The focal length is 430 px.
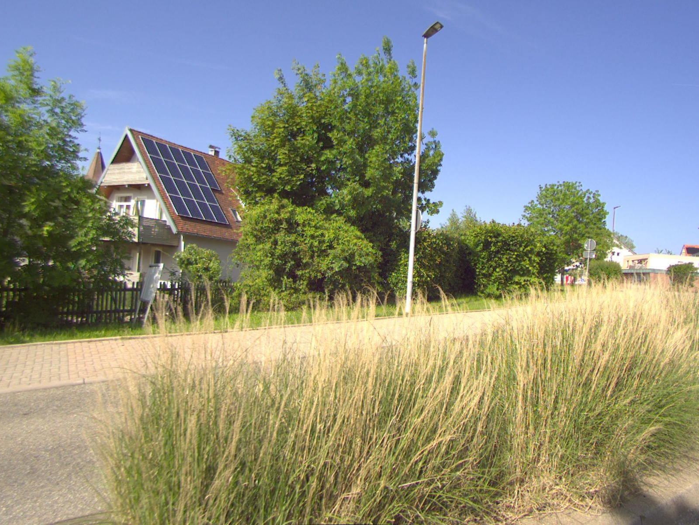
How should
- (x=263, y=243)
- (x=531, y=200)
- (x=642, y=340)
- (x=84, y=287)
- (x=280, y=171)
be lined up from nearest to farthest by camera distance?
(x=642, y=340) < (x=84, y=287) < (x=263, y=243) < (x=280, y=171) < (x=531, y=200)

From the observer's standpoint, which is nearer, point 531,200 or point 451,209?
point 451,209

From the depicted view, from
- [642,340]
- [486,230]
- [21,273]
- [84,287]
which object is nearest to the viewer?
[642,340]

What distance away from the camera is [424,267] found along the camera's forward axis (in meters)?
14.4

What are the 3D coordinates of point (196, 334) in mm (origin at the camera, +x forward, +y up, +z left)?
(7824, -1268, 2787)

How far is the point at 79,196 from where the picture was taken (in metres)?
7.67

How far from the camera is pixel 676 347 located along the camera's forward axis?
353 centimetres

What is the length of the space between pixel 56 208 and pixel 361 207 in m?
7.70

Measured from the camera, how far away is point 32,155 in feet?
24.9

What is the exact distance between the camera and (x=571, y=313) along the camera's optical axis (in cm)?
284

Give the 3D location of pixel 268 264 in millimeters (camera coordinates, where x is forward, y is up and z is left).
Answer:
(11694, -62, 2199)

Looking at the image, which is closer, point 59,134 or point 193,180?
point 59,134

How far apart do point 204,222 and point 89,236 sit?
20.1 meters

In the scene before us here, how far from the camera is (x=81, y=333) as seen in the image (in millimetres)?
7311

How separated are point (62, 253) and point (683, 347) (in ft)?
30.8

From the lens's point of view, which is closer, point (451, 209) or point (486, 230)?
point (486, 230)

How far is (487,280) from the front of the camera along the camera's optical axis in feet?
55.8

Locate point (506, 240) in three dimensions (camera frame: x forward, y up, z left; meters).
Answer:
(17.16, 0.85, -6.27)

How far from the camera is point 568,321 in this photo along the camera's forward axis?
284 centimetres

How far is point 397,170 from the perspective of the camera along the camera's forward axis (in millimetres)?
14569

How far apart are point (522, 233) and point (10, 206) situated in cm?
1650

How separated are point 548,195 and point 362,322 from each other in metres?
45.1

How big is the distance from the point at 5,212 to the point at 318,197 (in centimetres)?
778
